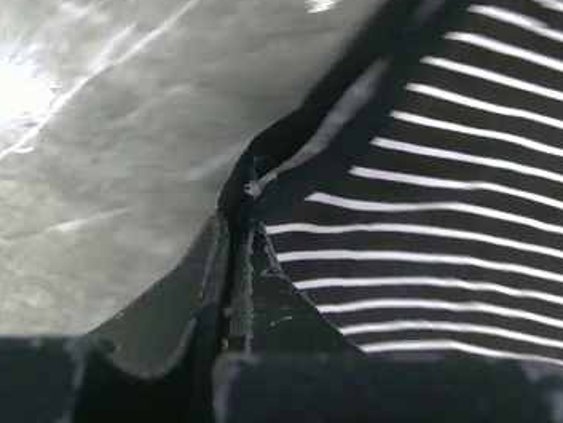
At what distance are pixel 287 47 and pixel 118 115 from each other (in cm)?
5.4

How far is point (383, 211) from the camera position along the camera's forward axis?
0.703 ft

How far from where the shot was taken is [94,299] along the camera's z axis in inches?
8.20

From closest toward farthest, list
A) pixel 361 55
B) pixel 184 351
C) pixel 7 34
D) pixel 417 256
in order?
pixel 184 351 → pixel 7 34 → pixel 361 55 → pixel 417 256

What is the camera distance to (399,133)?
20.2cm

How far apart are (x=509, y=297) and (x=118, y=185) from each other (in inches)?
6.01

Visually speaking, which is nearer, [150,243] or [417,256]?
[150,243]

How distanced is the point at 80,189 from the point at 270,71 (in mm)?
68

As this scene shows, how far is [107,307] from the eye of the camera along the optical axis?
21.1cm

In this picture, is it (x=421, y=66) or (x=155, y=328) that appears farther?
(x=421, y=66)

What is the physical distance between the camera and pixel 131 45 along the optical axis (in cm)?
17.1

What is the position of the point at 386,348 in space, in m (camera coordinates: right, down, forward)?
(0.040, 0.051, 0.241)

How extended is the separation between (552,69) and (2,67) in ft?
0.555

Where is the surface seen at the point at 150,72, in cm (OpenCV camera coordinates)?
(-3.8, -4.0, 17.6)

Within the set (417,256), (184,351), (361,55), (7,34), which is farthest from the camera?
(417,256)

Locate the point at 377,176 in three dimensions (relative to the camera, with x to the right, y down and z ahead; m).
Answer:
(0.032, -0.012, 0.207)

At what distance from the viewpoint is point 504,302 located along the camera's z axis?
0.245 metres

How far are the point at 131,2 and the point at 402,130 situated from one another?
3.65 inches

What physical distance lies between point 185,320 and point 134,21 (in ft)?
0.356

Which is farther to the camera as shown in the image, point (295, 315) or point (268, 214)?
point (268, 214)

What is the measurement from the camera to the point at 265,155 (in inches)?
7.70

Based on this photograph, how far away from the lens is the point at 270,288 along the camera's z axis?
0.332ft

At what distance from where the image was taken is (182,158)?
19.1 cm
